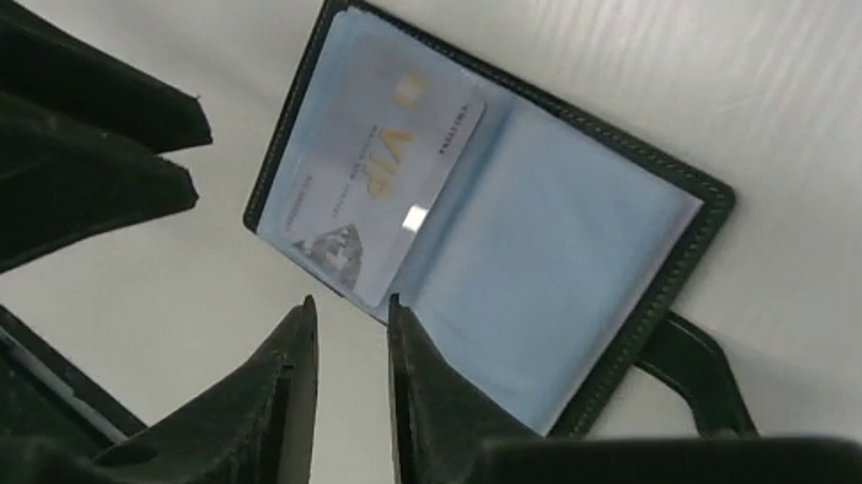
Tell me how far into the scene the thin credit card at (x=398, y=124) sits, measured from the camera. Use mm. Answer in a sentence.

The thin credit card at (x=398, y=124) has a depth from the camera of 242 millimetres.

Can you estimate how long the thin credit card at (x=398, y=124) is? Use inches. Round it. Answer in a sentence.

Lengthwise, the thin credit card at (x=398, y=124) comes in at around 3 inches.

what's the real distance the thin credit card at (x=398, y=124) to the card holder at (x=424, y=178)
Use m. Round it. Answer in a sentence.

The distance separating the thin credit card at (x=398, y=124) and the card holder at (x=424, y=178) is roughly 0.02 metres.

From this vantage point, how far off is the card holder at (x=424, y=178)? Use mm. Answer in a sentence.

The distance between the lens and the card holder at (x=424, y=178) is 240 millimetres.

